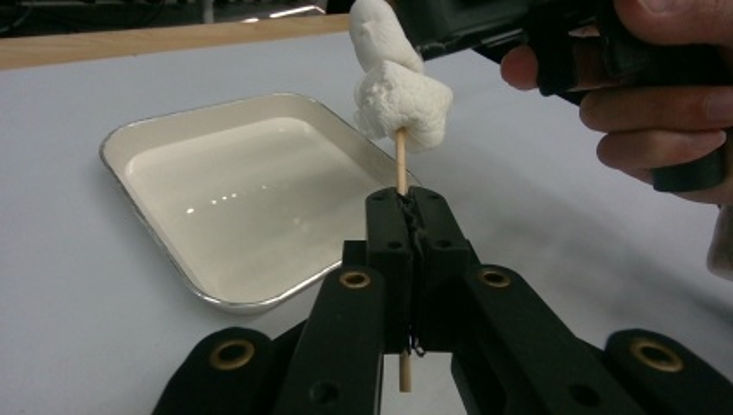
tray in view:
Yes.
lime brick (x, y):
Not in frame.
